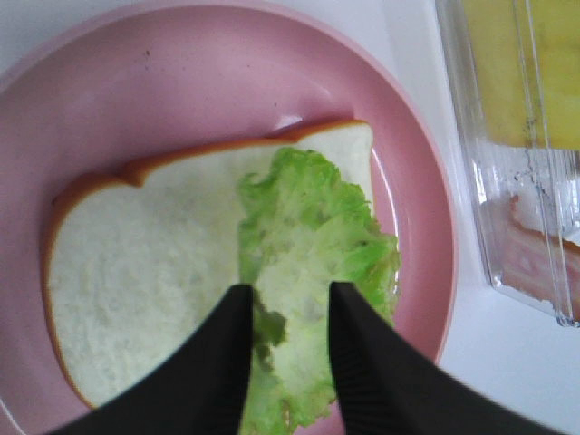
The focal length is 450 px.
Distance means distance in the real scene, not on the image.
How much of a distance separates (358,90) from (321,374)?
12.1 centimetres

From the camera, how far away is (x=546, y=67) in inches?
7.79

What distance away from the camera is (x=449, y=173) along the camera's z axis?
0.255 m

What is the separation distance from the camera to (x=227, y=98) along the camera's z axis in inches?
7.06

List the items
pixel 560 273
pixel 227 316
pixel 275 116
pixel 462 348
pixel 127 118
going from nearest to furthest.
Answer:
1. pixel 227 316
2. pixel 127 118
3. pixel 275 116
4. pixel 560 273
5. pixel 462 348

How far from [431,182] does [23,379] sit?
178 mm

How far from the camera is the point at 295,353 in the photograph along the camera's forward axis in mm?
184

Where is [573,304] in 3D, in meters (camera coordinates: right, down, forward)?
(0.143, 0.054, 0.226)

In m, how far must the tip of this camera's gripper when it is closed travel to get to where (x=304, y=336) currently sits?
0.067

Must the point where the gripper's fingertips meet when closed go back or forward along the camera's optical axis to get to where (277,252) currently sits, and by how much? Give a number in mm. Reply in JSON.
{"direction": "forward", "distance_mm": 47}

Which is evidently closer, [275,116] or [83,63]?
[83,63]

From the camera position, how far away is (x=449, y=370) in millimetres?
269

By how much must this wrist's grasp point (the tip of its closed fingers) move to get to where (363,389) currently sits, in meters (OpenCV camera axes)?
(0.014, 0.003, -0.039)

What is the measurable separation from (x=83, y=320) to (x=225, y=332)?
3.04 inches

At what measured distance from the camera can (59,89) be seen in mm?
142

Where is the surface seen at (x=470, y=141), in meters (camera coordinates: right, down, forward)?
(0.103, -0.032, 0.254)

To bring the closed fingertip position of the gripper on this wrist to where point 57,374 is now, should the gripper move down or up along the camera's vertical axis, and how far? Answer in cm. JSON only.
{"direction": "down", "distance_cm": 3.0}

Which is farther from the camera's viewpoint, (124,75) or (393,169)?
(393,169)

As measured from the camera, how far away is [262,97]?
0.186 m

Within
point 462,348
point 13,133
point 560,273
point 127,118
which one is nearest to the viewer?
point 13,133

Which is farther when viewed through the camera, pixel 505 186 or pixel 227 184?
pixel 505 186

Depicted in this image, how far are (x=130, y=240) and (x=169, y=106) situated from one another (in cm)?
5.3

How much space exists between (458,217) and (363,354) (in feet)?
0.654

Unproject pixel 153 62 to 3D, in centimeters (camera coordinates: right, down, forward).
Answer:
(-4.8, -4.8, 15.9)

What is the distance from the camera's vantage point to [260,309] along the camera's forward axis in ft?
0.562

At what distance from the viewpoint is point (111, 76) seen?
15.3 centimetres

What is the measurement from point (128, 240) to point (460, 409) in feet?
0.381
